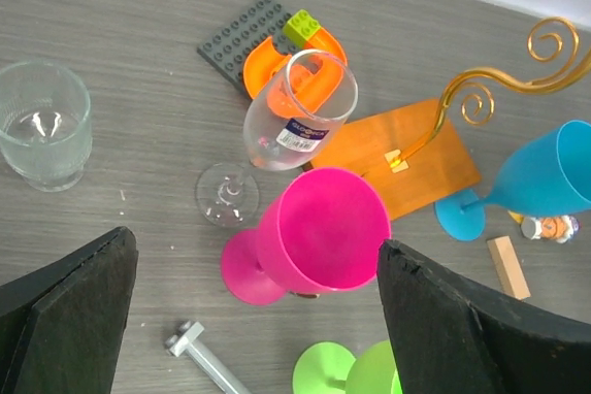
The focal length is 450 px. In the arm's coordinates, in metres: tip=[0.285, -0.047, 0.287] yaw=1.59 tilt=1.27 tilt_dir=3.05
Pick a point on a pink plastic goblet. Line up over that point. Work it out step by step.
Pink plastic goblet: pixel (307, 254)
Where the gripper would land: (160, 321)
Offset right in the picture ≈ 0.108 m
Offset up in the picture ≈ 0.051 m
Picture right, in the arm's axes = (cos(yaw), sin(yaw)) = (cos(1.59), sin(1.59)) = (-0.019, 1.000)
Picture up, in the arm's axes = (-sin(yaw), cos(yaw)) = (-1.000, -0.019)
Move = offset right × picture right + offset up × picture up = 0.108 × (-0.019, 1.000) + 0.051 × (-1.000, -0.019) = (-0.053, 0.107) m
Goal = tip + move = (0.285, -0.047) + (-0.053, 0.107) = (0.232, 0.060) m
Length of the move = √((-0.053)² + 0.107²) = 0.119 m
Lined up before the move (within 0.02 m)? 0.119 ≥ 0.02, so no
